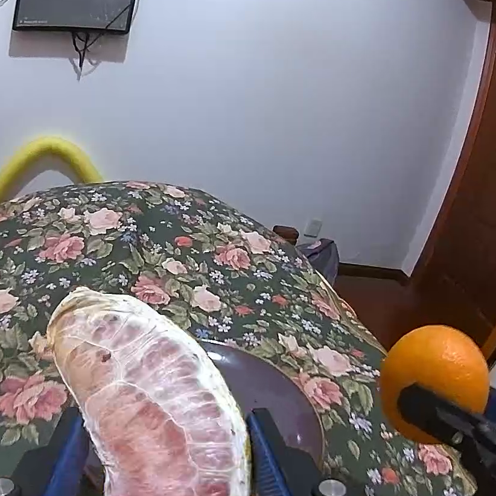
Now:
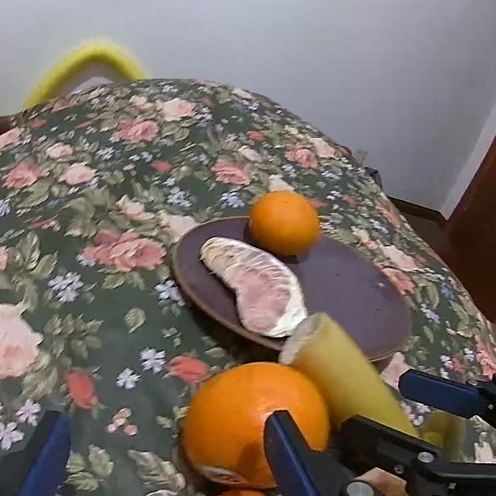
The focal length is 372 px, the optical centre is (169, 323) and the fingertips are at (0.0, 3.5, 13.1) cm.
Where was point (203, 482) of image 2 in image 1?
out of view
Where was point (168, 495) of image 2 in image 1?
out of view
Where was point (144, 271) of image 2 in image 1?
[41, 423]
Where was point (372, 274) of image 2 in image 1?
[287, 396]
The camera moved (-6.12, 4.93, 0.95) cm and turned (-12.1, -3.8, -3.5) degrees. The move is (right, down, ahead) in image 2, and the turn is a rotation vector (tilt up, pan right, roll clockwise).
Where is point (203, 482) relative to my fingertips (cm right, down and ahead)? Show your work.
Same point in image 1: out of view, so can't triangulate
Estimated depth ≈ 16.9 cm
Right of the camera ≈ 1.7 cm
Down from the camera ≈ 7.8 cm
From the fingertips = (right, down, depth) - fingertips = (1.7, 7.8, 16.9) - (0.0, 3.5, 13.1) = (1.7, 4.3, 3.8) cm
Between the fingers? no
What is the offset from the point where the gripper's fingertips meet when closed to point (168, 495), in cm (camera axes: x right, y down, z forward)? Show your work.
Same point in image 1: out of view, so can't triangulate
Estimated depth ≈ 15.9 cm
Right of the camera ≈ 0.0 cm
Down from the camera ≈ 8.0 cm
From the fingertips = (right, down, depth) - fingertips = (0.0, 8.0, 15.9) - (0.0, 3.5, 13.1) = (0.0, 4.5, 2.8) cm
Between the fingers? no
